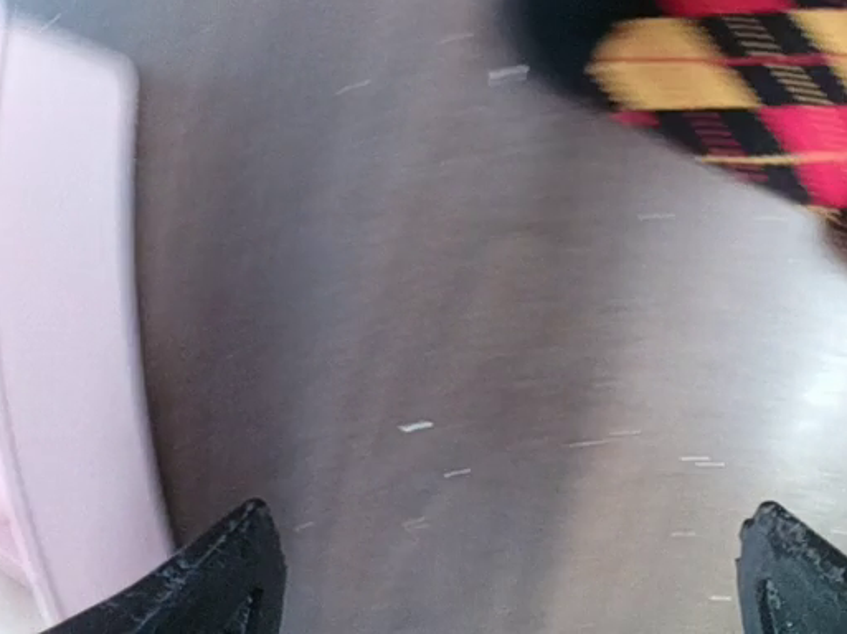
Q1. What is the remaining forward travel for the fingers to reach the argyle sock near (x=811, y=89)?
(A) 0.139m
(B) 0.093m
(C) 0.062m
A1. B

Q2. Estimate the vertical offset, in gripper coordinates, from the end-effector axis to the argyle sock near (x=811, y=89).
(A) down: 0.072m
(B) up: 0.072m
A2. B

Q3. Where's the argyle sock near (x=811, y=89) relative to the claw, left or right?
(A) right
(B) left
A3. A

